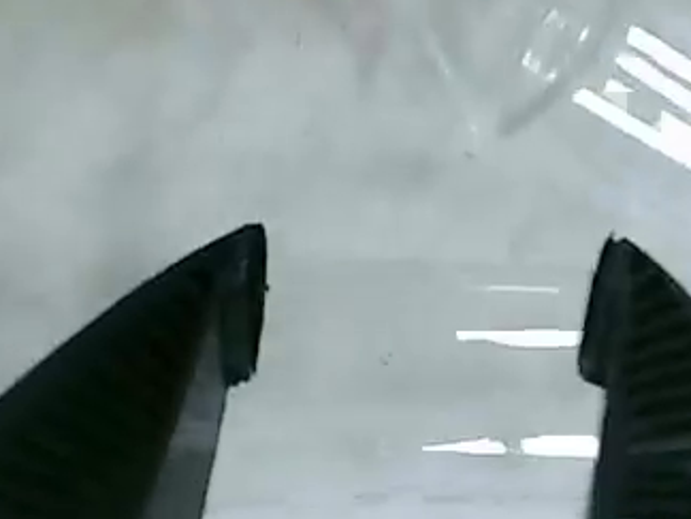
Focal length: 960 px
Operator: From the surface at <376, 391>, how far is the surface at <316, 379>?
Robot: 0.5 inches.
Operator: Say the depth of the surface at <504, 347>.
Robot: 7.4 inches.
Operator: Let me know whether the surface at <235, 282> is farther from the camera than 2 inches. (yes/no)
Robot: Yes.
